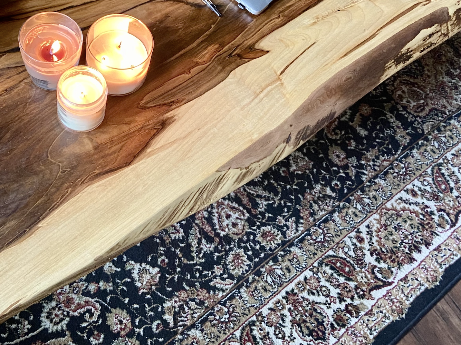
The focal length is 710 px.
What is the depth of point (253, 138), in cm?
110.0
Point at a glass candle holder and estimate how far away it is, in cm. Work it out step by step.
Position in the image: (119, 51)
Endpoints: (112, 14), (128, 93)
Apparent size = √((128 − 112)² + (93 − 14)²) = 81 px
Actual size ≈ 12.4 cm
Depth = focal length × actual size ÷ apparent size = 710 × 12.4 ÷ 81 = 108.7 cm
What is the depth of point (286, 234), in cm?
142.5
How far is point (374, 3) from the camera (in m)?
1.247
